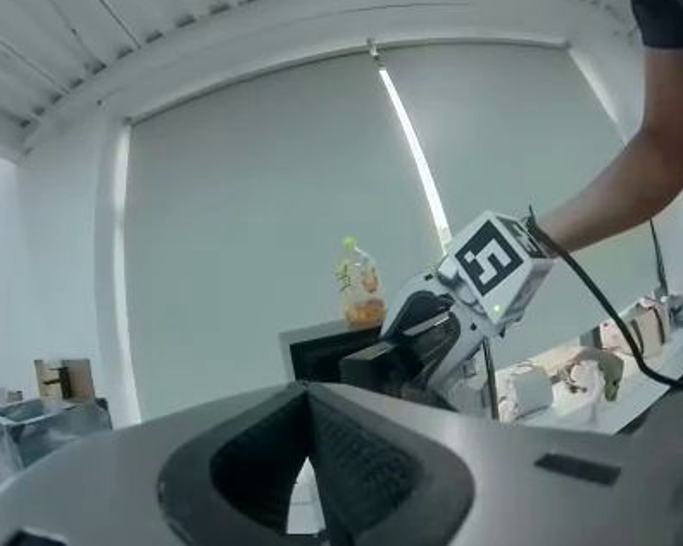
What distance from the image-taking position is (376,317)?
58.6 cm

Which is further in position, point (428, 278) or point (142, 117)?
point (142, 117)

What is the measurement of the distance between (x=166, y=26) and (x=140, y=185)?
3.598 ft

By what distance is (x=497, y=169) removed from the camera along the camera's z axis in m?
1.28

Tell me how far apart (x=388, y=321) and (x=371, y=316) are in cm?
24.6

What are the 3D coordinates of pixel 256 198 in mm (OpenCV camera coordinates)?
(-436, -385, 1257)

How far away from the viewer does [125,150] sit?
1.28 m

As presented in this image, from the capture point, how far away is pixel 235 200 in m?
1.26

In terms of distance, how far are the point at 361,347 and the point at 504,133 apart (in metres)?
1.55

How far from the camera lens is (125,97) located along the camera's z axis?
1.17 m

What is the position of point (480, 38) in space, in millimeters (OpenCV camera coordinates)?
(1040, -1592, 1345)

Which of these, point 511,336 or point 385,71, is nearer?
point 511,336

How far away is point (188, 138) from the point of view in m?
1.30

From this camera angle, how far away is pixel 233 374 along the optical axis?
46.36 inches

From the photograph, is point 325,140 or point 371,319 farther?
point 325,140

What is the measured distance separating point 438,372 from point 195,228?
4.447ft

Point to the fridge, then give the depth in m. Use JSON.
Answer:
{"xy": [332, 359], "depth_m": 0.447}

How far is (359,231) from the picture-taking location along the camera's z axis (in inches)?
48.96
